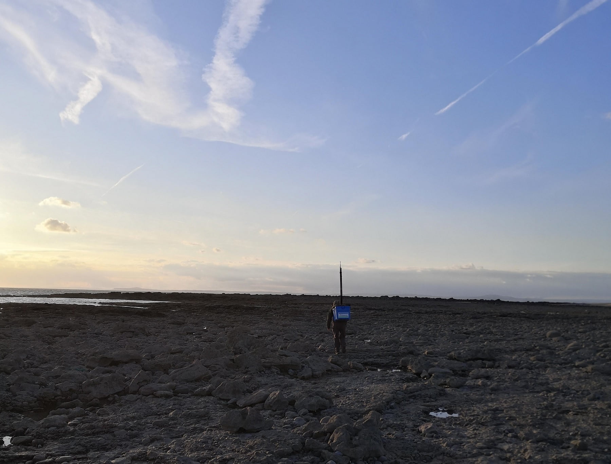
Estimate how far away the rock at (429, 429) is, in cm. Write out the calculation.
Edge pixels: (418, 429), (438, 429)
Real size ≈ 32.4 cm
Size in pixels = 438 − 418 = 20 px
Focal length ≈ 430 px
Depth = focal length × real size ÷ size in pixels = 430 × 32.4 ÷ 20 = 696.6 cm
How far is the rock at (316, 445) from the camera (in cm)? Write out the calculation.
Edge pixels: (304, 445), (328, 446)
Real size ≈ 33.9 cm
Size in pixels = √((328 − 304)² + (446 − 445)²) = 24 px
Depth = focal length × real size ÷ size in pixels = 430 × 33.9 ÷ 24 = 607.4 cm
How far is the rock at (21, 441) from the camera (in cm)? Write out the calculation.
Edge pixels: (10, 440), (33, 440)
Real size ≈ 33.8 cm
Size in pixels = 33 − 10 = 23 px
Depth = focal length × real size ÷ size in pixels = 430 × 33.8 ÷ 23 = 631.9 cm
